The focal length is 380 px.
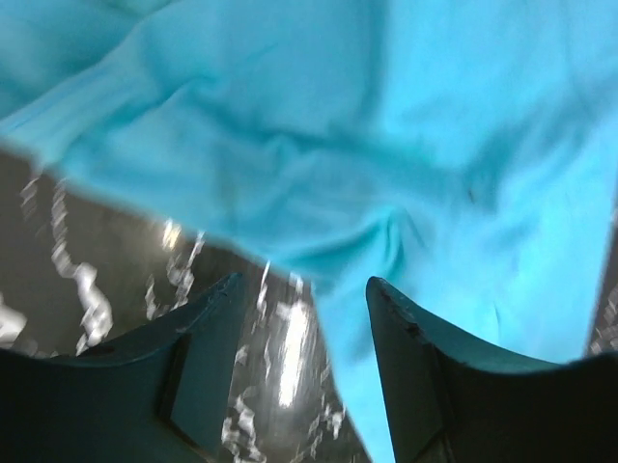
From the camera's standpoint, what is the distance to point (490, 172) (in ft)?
0.56

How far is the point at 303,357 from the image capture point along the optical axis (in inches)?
9.43

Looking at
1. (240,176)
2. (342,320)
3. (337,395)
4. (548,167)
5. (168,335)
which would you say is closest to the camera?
(168,335)

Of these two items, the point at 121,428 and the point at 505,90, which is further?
the point at 505,90

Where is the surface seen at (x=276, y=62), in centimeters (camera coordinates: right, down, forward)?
(-1.3, -6.4, 13.9)

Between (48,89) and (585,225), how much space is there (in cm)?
25.6

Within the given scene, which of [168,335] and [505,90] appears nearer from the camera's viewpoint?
[168,335]

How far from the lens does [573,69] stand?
0.512 ft

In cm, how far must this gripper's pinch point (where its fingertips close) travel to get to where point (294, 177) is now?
4.4

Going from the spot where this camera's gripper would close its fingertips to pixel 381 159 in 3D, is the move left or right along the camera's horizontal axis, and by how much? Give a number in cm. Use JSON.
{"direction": "right", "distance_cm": 3.2}

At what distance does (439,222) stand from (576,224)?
86 millimetres

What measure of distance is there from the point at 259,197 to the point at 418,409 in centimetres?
10.4

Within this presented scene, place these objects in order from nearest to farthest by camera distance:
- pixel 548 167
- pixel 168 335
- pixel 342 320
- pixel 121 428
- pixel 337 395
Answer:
pixel 121 428 → pixel 168 335 → pixel 548 167 → pixel 342 320 → pixel 337 395

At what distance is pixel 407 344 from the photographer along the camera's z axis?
9.3cm

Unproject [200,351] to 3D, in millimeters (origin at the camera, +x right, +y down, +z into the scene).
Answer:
(-27, 28, 91)

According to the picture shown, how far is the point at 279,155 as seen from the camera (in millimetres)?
155

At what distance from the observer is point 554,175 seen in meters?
0.18

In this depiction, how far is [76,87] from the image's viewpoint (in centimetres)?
13.2

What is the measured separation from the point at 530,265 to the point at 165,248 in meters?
0.20

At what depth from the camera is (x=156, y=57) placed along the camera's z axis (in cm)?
13.2

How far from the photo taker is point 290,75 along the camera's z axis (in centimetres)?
14.2

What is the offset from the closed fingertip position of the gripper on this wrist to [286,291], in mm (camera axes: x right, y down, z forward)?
(-12, 12, 60)

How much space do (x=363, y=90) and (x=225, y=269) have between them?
11.1cm

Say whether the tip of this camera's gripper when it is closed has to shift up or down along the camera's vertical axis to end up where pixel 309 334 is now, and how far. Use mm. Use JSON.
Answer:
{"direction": "down", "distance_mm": 41}

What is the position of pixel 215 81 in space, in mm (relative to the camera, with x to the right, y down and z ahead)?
(-35, -58, 140)

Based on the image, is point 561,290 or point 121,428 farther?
point 561,290

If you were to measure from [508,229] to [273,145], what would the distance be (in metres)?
0.12
